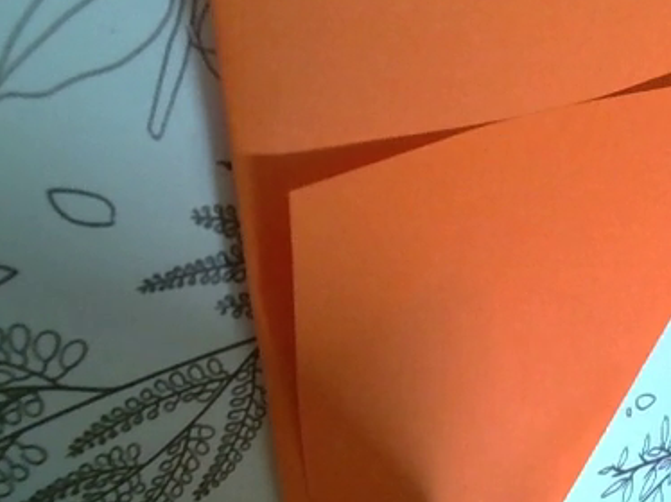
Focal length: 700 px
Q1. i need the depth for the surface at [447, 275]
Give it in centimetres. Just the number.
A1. 8

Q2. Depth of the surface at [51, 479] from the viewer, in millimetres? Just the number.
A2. 66

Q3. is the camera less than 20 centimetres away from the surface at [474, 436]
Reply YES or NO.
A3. YES

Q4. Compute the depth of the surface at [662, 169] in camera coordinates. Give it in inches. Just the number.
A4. 4

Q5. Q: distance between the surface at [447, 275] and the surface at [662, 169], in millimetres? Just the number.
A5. 38

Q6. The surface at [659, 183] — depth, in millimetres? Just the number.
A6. 96

